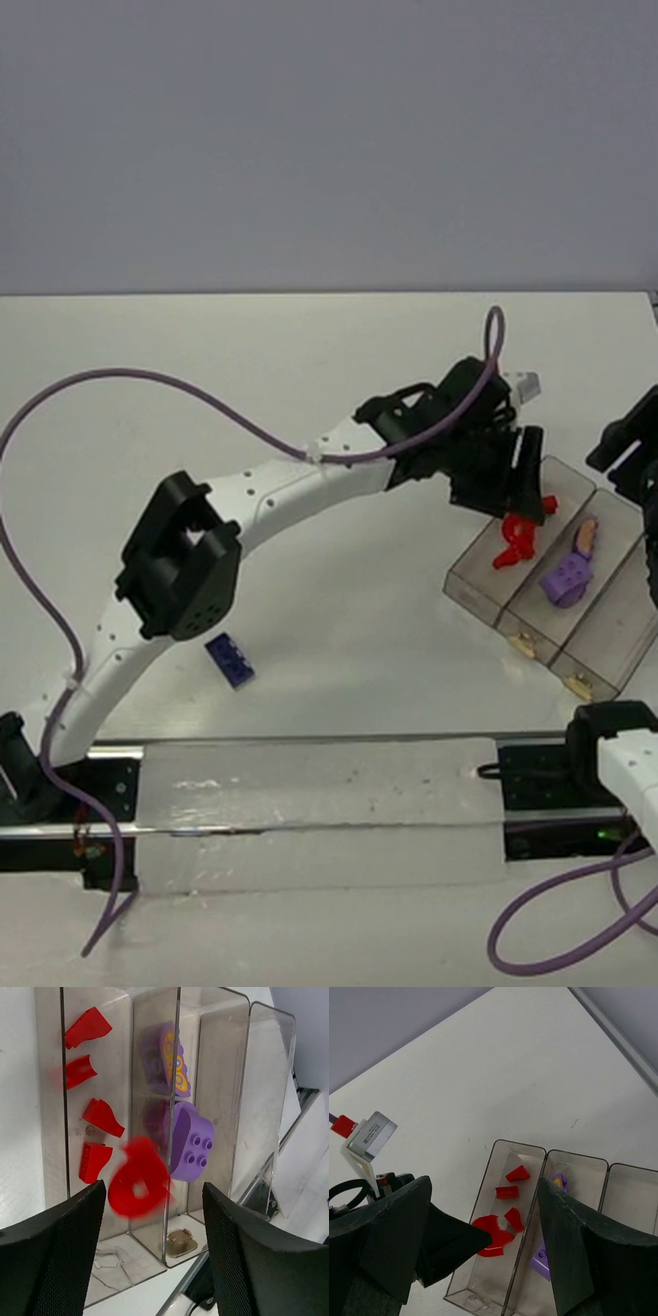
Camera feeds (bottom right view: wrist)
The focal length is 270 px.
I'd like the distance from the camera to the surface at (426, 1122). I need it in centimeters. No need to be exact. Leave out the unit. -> 52
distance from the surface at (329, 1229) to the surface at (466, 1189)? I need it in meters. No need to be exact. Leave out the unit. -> 0.38
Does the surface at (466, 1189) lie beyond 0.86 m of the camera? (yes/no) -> No
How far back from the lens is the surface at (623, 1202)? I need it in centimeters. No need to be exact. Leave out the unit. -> 37
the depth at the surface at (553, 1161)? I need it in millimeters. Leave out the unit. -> 415
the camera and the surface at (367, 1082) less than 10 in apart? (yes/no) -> No
